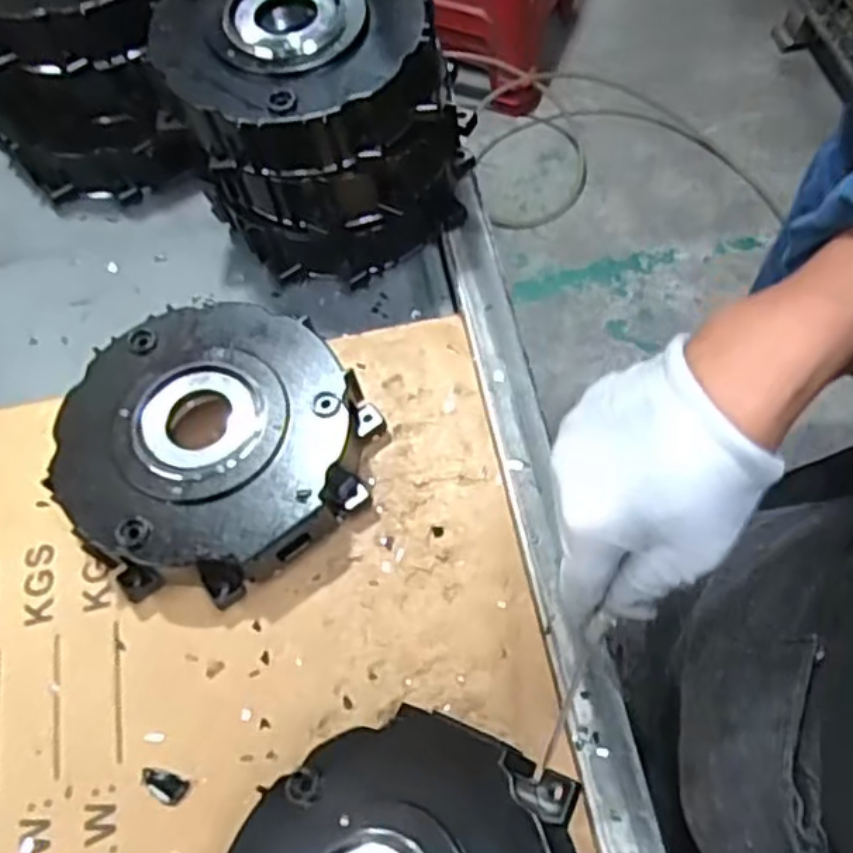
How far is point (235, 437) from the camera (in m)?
0.47
